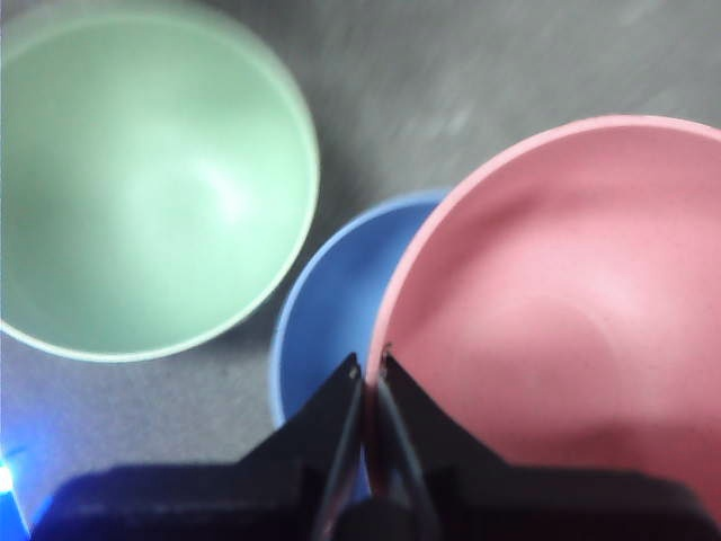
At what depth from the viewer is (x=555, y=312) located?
0.609 ft

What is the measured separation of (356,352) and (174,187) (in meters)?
0.13

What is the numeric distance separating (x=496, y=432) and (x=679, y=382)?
0.07 meters

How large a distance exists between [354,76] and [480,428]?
0.22 meters

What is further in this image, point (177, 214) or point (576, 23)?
point (576, 23)

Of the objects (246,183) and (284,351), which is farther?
(246,183)

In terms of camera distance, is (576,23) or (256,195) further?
(576,23)

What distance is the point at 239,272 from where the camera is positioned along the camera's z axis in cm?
25.5

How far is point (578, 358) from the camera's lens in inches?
7.26

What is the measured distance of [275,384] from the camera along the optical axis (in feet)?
0.55

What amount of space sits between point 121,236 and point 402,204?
163 millimetres

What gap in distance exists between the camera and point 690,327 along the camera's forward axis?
0.18 meters

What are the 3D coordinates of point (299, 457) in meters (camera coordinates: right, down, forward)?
(-0.011, 0.030, 0.082)

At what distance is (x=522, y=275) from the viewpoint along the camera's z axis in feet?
0.60

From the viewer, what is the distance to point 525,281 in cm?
18.3

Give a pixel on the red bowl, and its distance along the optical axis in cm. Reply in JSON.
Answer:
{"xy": [562, 306], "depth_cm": 18.6}

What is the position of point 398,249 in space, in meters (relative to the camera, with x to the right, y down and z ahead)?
(0.013, -0.009, 0.233)

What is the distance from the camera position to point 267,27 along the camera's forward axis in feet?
0.99
